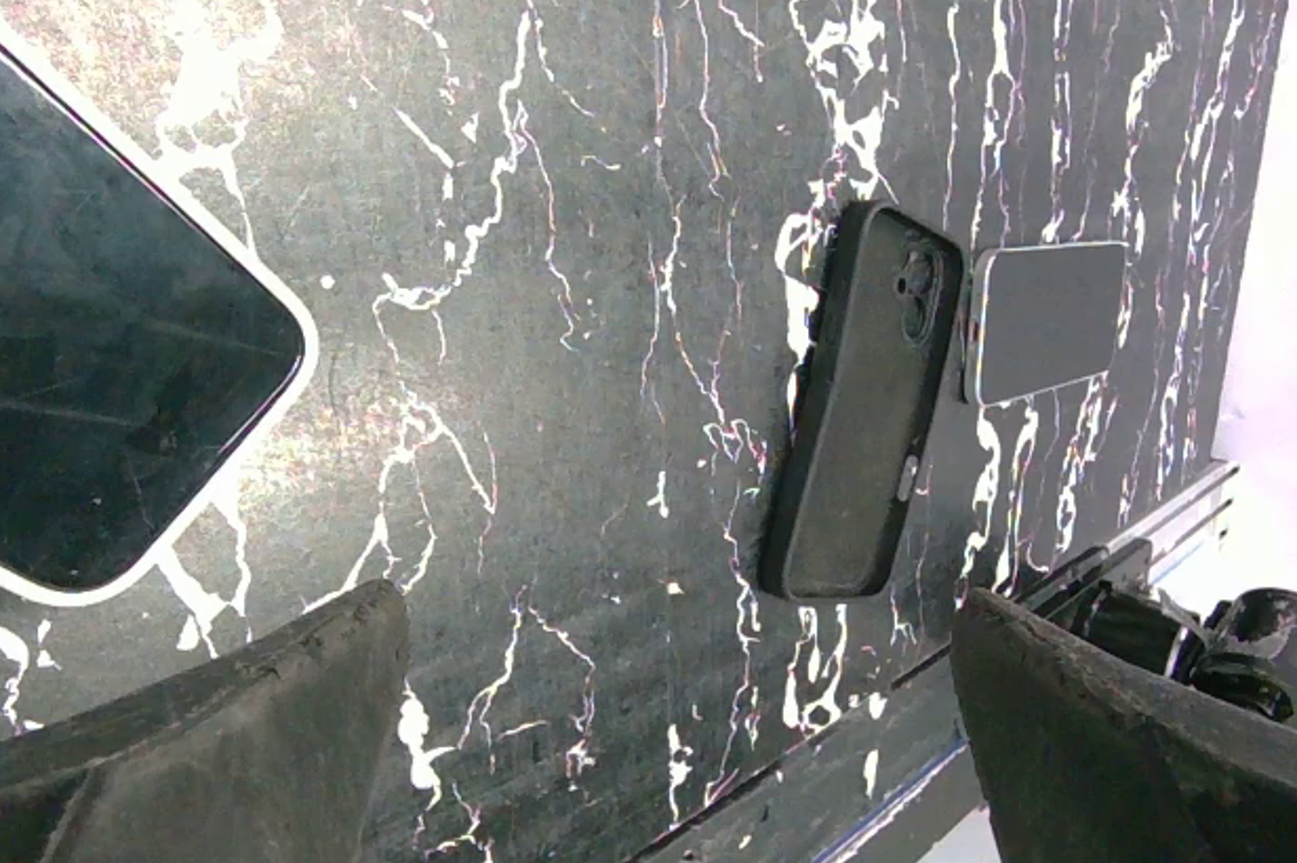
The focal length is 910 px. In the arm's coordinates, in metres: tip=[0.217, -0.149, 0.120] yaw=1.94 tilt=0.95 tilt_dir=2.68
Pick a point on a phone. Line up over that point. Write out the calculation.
Phone: at (895, 268)
Where the gripper would land: (367, 470)
Offset right in the picture ≈ 0.216 m
Offset up in the picture ≈ 0.038 m
Picture right, in the arm's axes = (cos(yaw), sin(yaw)) = (cos(1.94), sin(1.94)) = (-0.361, 0.933)
Picture up, in the arm's axes = (-sin(yaw), cos(yaw)) = (-0.933, -0.361)
Move = offset right * picture right + offset up * picture up = 0.216 * (-0.361, 0.933) + 0.038 * (-0.933, -0.361) = (-0.113, 0.188) m
Goal = tip + move = (0.217, -0.149) + (-0.113, 0.188) = (0.104, 0.039) m
Length of the move = sqrt((-0.113)^2 + 0.188^2) = 0.219 m
Lined up before moving (within 0.02 m)? 0.219 >= 0.02, so no
